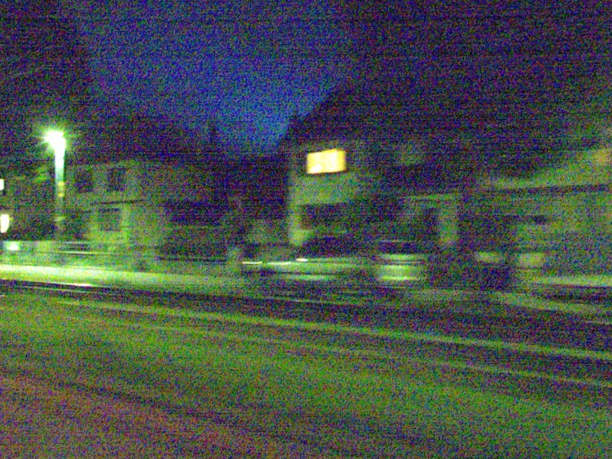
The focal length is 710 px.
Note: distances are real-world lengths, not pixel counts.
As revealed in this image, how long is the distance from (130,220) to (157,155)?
4.86 metres

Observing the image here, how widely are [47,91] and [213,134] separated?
5166 centimetres

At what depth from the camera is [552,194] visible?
29.3 meters

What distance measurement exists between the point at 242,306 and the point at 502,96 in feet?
27.9

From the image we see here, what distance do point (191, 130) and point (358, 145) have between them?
39965 mm

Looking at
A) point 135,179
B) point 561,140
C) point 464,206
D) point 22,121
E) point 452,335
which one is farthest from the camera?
point 135,179

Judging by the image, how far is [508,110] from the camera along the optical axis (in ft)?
48.7

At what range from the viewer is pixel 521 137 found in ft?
47.6

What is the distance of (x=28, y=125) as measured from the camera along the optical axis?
24250 millimetres

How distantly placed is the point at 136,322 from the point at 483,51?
8463 mm

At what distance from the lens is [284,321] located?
1045 cm

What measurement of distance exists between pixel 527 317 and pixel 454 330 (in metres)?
1.58

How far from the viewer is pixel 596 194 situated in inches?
1130

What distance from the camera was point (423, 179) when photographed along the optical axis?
30530 mm

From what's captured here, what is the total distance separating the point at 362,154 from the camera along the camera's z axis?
3393 cm

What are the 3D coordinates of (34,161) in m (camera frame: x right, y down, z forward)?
(-10.34, -2.53, 25.89)

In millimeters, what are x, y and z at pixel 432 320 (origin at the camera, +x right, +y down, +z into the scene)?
(1946, 1371, 11434)

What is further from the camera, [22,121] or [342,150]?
[342,150]

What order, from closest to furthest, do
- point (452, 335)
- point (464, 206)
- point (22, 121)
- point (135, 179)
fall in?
1. point (452, 335)
2. point (22, 121)
3. point (464, 206)
4. point (135, 179)

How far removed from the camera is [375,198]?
2960 centimetres

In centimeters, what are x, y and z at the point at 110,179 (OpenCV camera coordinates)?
(-1322, -330, 4663)

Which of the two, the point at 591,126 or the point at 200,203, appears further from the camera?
the point at 200,203

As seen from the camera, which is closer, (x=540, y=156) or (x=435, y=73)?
(x=540, y=156)
